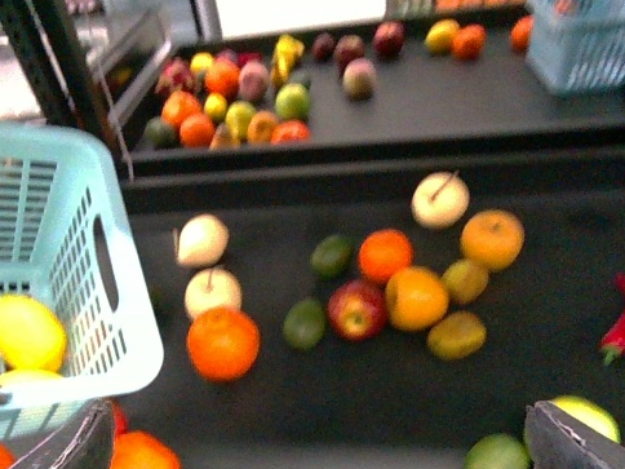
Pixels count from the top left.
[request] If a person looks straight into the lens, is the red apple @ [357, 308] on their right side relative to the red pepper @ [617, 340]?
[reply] Yes.
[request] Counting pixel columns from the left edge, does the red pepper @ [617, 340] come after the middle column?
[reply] Yes.
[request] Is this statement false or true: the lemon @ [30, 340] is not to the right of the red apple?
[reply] True.
